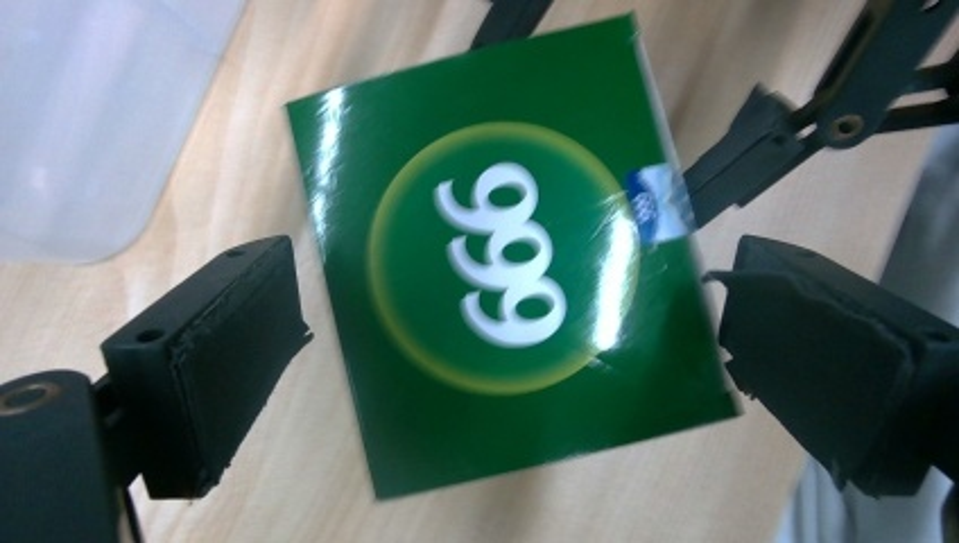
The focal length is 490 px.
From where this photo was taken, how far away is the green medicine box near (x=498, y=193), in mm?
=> 99 mm
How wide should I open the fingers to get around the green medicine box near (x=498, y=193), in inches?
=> 2.9 in
